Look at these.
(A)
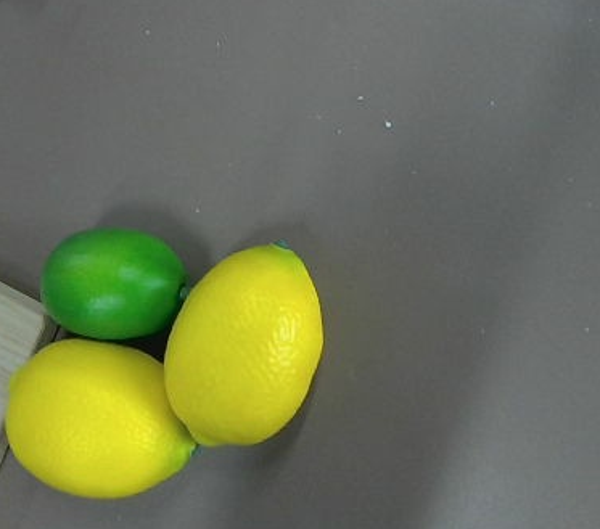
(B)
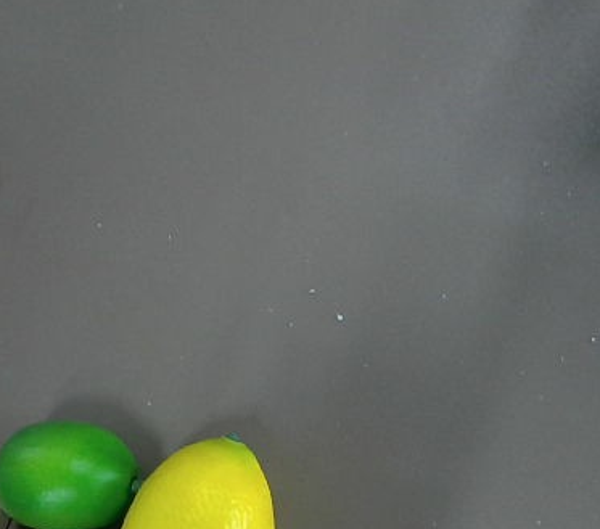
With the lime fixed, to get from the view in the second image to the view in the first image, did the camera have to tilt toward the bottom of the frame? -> yes
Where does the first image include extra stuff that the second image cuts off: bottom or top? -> bottom
